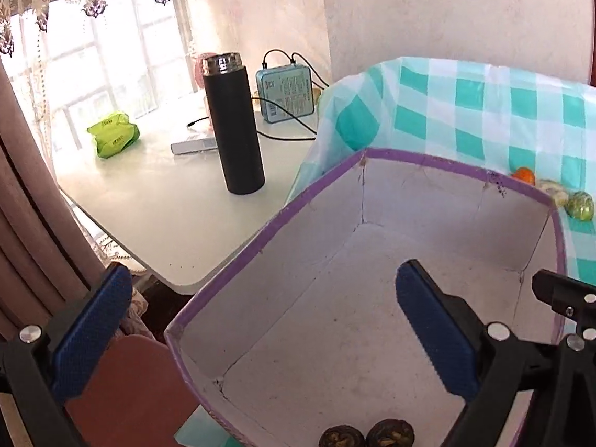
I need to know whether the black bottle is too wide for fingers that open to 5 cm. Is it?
Yes
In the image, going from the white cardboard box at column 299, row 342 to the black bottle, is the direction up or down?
Up
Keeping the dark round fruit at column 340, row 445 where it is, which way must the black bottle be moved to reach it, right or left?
Right
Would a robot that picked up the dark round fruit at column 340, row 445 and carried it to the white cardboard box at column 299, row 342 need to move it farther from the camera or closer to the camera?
Farther
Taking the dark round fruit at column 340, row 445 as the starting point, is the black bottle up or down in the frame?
Up
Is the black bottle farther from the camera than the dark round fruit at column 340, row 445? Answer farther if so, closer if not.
Farther
